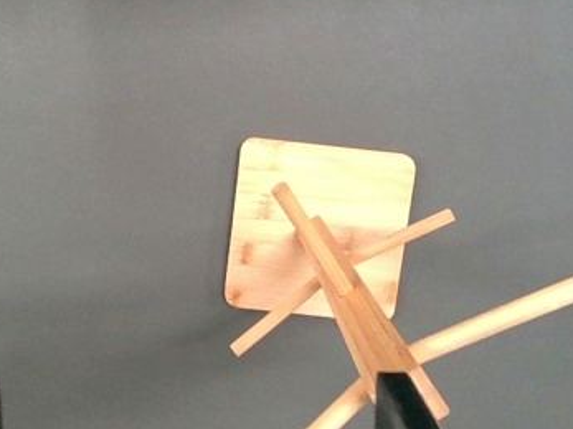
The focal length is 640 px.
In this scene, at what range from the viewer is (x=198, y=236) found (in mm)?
604

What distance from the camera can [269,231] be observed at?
0.60 metres

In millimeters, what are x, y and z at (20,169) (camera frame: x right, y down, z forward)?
(-250, -42, 577)

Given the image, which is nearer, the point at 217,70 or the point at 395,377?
the point at 395,377

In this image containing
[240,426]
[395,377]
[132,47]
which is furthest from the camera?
[240,426]

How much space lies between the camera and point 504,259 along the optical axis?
63.4cm

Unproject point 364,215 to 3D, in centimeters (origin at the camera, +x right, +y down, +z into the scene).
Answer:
(7.0, 0.0, 60.3)

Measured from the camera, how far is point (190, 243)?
0.60 metres

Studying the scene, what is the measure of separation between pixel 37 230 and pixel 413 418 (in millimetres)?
527

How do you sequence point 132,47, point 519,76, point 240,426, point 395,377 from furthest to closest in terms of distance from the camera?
point 240,426 → point 519,76 → point 132,47 → point 395,377

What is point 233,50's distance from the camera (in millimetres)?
575

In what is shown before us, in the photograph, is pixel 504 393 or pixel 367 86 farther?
pixel 504 393

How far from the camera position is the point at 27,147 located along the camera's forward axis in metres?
0.57

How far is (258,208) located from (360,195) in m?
0.10

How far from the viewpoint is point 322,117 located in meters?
0.59

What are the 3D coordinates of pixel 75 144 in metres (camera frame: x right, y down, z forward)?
(-0.197, -0.065, 0.578)

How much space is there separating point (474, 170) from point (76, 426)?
18.02 inches

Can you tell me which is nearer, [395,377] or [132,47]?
[395,377]

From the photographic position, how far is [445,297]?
636 millimetres

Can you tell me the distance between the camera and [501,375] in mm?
655

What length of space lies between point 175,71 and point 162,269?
0.615 feet

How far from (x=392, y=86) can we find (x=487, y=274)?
0.20 meters

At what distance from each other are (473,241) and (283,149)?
20.2cm
